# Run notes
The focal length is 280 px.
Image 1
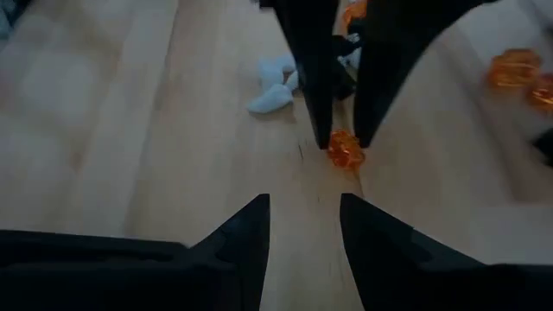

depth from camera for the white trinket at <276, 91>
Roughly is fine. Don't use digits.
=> nineteen centimetres
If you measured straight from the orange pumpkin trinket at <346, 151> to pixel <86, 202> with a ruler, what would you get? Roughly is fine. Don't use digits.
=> sixteen centimetres
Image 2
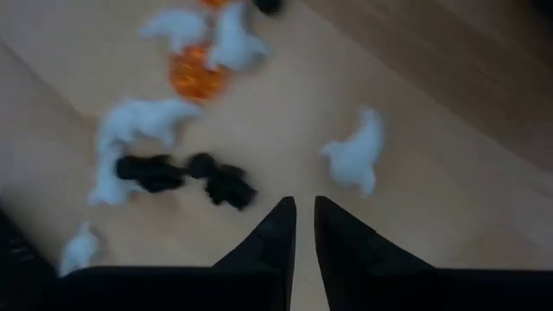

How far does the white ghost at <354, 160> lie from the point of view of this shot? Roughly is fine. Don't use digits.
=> eleven centimetres
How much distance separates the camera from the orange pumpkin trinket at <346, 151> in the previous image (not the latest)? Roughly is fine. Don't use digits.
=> fifteen centimetres
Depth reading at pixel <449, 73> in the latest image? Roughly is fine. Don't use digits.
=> eleven centimetres
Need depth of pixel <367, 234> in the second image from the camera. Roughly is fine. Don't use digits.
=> seven centimetres
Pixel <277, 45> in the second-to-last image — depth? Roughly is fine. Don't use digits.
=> twenty-two centimetres
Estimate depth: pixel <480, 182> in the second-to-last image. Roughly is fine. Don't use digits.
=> fifteen centimetres
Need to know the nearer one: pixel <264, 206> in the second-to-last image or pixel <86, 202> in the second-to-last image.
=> pixel <264, 206> in the second-to-last image
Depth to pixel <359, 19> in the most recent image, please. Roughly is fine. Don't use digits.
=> eleven centimetres
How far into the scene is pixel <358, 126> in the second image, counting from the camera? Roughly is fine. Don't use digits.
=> twelve centimetres
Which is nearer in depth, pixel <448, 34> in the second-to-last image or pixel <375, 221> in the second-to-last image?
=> pixel <375, 221> in the second-to-last image
